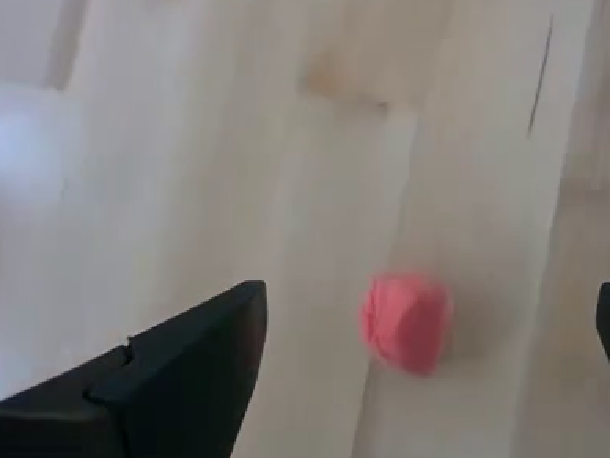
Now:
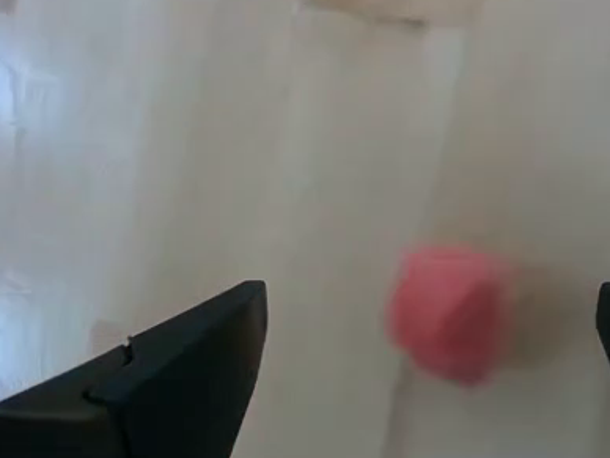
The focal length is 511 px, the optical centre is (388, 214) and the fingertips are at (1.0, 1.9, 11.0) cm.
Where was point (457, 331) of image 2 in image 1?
[412, 334]
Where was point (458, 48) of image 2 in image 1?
[413, 124]
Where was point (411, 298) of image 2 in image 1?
[374, 308]
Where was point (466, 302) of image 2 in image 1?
[417, 312]
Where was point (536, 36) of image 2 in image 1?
[470, 117]
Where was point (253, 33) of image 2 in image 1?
[258, 110]
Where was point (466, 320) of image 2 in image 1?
[418, 326]
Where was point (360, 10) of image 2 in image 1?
[341, 94]
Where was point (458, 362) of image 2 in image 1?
[414, 359]
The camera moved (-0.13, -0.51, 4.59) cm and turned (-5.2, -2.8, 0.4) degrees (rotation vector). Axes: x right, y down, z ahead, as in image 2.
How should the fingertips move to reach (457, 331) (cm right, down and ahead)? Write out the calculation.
Match in image 1: (412, 334)
Lens distortion: small
Without the rotation = (412, 334) rotated by (5.2, 2.8, -0.4) degrees = (437, 286)
Shift in y = 286 - 331 = -45 px
Pixels from centre = 286 - 214 = 72 px
Depth = (focal length · move down - pixels from centre · move ahead) / shift = (511 · (-0.51) - 72 · 4.59) / (-45) = (-260.61 - 330.48) / (-45) = -591.09 / (-45) = 13.1 cm
Right of the camera = (x - centre x) · depth / focal length = (457 - 388) · 13.1 / 511 = 1.8 cm
Down from the camera = (y - centre y) · depth / focal length = (331 - 214) · 13.1 / 511 = 3.0 cm
Offset = (right, down, depth) - fingertips = (1.8, 3.0, 13.1) - (1.0, 1.9, 11.0) = (0.8, 1.1, 2.1) cm
Between the fingers? no
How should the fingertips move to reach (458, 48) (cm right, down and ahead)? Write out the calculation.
Match in image 1: (413, 124)
Lens distortion: small
Without the rotation = (413, 124) rotated by (5.2, 2.8, -0.4) degrees = (438, 75)
Shift in y = 75 - 48 = 27 px
Pixels from centre = 75 - 214 = -139 px
Depth = (focal length · move down - pixels from centre · move ahead) / shift = (511 · (-0.51) - (-139) · 4.59) / 27 = (-260.61 - (-638.01)) / 27 = 377.4 / 27 = 14.0 cm
Right of the camera = (x - centre x) · depth / focal length = (458 - 388) · 14.0 / 511 = 1.9 cm
Down from the camera = (y - centre y) · depth / focal length = (48 - 214) · 14.0 / 511 = -4.5 cm
Offset = (right, down, depth) - fingertips = (1.9, -4.5, 14.0) - (1.0, 1.9, 11.0) = (0.9, -6.4, 3.0) cm
Between the fingers? no
